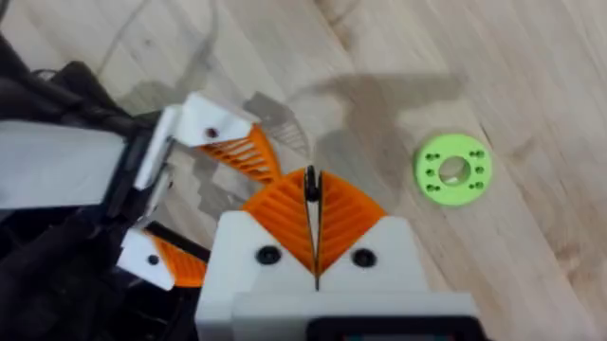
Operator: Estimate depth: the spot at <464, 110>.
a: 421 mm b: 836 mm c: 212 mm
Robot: a
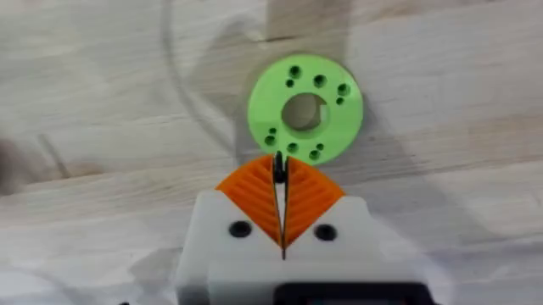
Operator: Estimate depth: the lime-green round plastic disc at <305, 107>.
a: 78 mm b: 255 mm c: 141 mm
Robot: b
